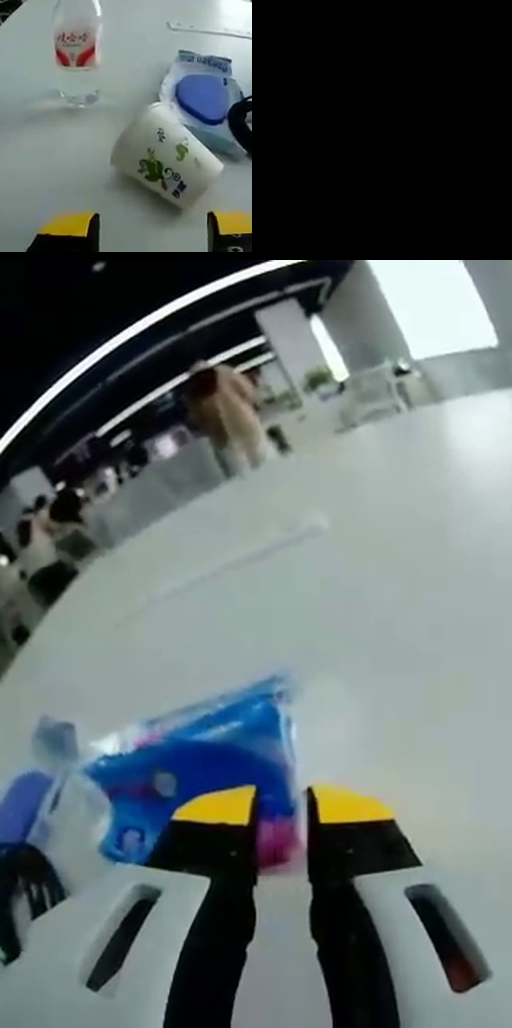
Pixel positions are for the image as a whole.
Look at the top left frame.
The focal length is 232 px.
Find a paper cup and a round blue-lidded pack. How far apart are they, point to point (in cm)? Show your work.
Paper cup: at (166, 156), depth ≈ 17.7 cm
Round blue-lidded pack: at (204, 100), depth ≈ 30.6 cm
Gap in the image plane ≈ 7.7 cm
Depth gap = 30.6 − 17.7 = 12.9 cm
Distance = √(gap in the image plane² + depth gap²) = √(7.7² + 12.9²) = 15.0 cm
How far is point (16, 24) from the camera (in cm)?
48.0
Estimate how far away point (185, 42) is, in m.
0.488
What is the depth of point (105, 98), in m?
0.306
